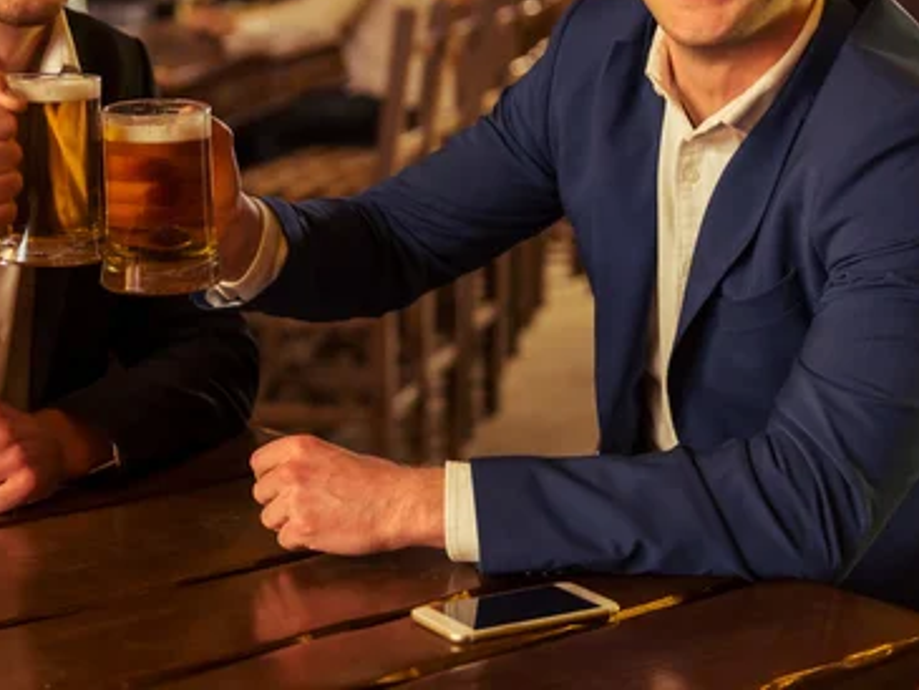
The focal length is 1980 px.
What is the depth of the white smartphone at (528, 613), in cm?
156.5
